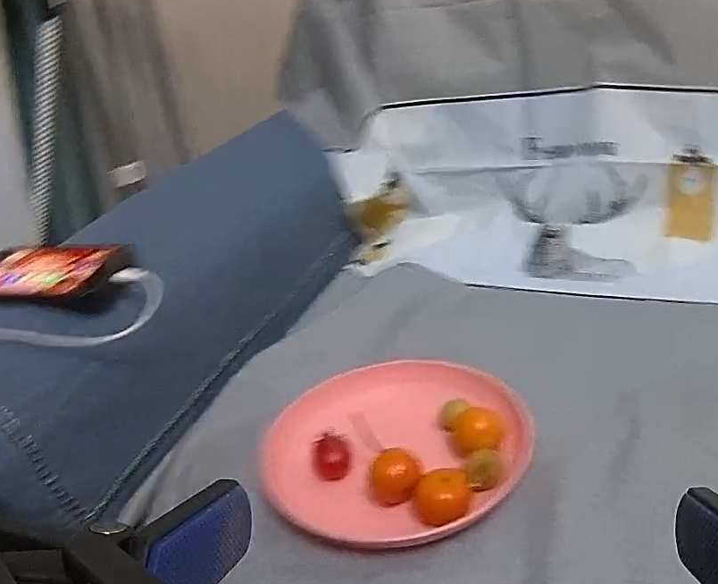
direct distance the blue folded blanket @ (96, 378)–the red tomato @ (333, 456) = 7 in
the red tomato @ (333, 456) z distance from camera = 19 in
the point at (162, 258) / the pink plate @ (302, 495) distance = 9 in
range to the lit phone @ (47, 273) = 20 in
